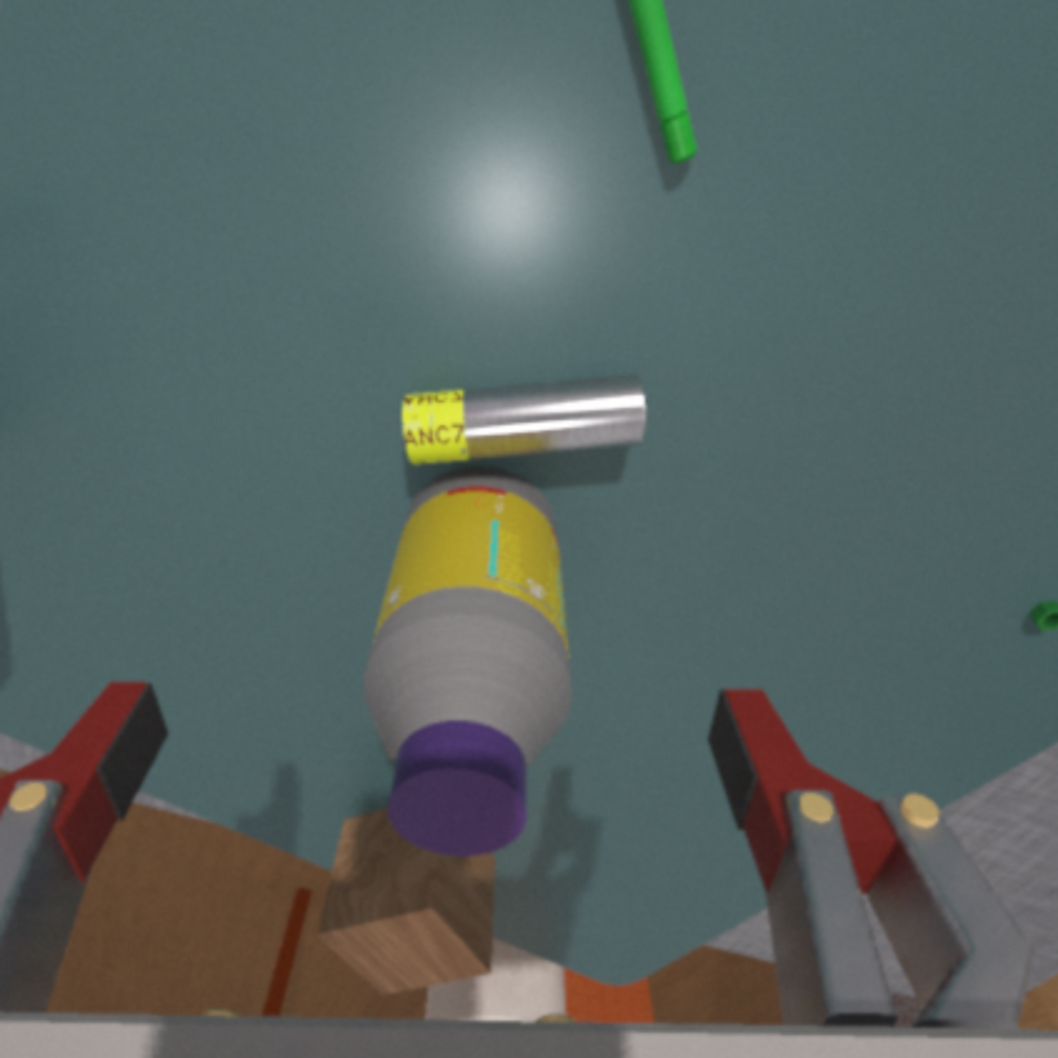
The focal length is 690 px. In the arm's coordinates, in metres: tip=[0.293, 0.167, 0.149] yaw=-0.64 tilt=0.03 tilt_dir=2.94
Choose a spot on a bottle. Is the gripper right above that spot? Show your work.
Bottle: at (468, 659)
Where the gripper would land: (471, 447)
Gap right in the image ≈ 0.004 m
Gap up in the image ≈ -0.012 m
Image right, in the arm's axes = (cos(yaw), sin(yaw)) = (cos(-0.64), sin(-0.64)) = (0.802, -0.597)
Image up, in the arm's axes = (-sin(yaw), cos(yaw)) = (0.597, 0.802)
Move = gap right · image right + gap up · image up = 0.004 · (0.802, -0.597) + (-0.012) · (0.597, 0.802) = (-0.004, -0.012) m
New position = tip + move = (0.293, 0.167) + (-0.004, -0.012) = (0.289, 0.155) m
Distance to move = √((-0.004)² + (-0.012)²) = 0.013 m
Lined up (within 0.02 m)? 0.013 < 0.02, so yes
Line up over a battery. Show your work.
Battery: at (523, 418)
Where the gripper would land: (471, 447)
Gap right in the image ≈ 0.016 m
Gap up in the image ≈ 0.019 m
Image right, in the arm's axes = (cos(yaw), sin(yaw)) = (cos(-0.64), sin(-0.64)) = (0.802, -0.597)
Image up, in the arm's axes = (-sin(yaw), cos(yaw)) = (0.597, 0.802)
Move = gap right · image right + gap up · image up = 0.016 · (0.802, -0.597) + 0.019 · (0.597, 0.802) = (0.024, 0.006) m
New position = tip + move = (0.293, 0.167) + (0.024, 0.006) = (0.317, 0.173) m
Distance to move = √(0.024² + 0.006²) = 0.025 m
Lined up to begin with (within 0.02 m)? 0.025 ≥ 0.02, so no
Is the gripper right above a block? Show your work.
Block: at (406, 909)
Where the gripper would land: (471, 447)
Gap right in the image ≈ -0.024 m
Gap up in the image ≈ -0.180 m
Image right, in the arm's axes = (cos(yaw), sin(yaw)) = (cos(-0.64), sin(-0.64)) = (0.802, -0.597)
Image up, in the arm's axes = (-sin(yaw), cos(yaw)) = (0.597, 0.802)
Move = gap right · image right + gap up · image up = -0.024 · (0.802, -0.597) + (-0.180) · (0.597, 0.802) = (-0.127, -0.130) m
New position = tip + move = (0.293, 0.167) + (-0.127, -0.130) = (0.166, 0.037) m
Distance to move = √((-0.127)² + (-0.130)²) = 0.182 m
Lined up (within 0.02 m)? 0.182 ≥ 0.02, so no
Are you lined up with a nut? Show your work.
Nut: at (1049, 616)
Where the gripper would land: (471, 447)
Gap right in the image ≈ 0.212 m
Gap up in the image ≈ -0.062 m
Image right, in the arm's axes = (cos(yaw), sin(yaw)) = (cos(-0.64), sin(-0.64)) = (0.802, -0.597)
Image up, in the arm's axes = (-sin(yaw), cos(yaw)) = (0.597, 0.802)
Move = gap right · image right + gap up · image up = 0.212 · (0.802, -0.597) + (-0.062) · (0.597, 0.802) = (0.133, -0.176) m
New position = tip + move = (0.293, 0.167) + (0.133, -0.176) = (0.426, -0.009) m
Distance to move = √(0.133² + (-0.176)²) = 0.221 m
Lined up (within 0.02 m)? 0.221 ≥ 0.02, so no
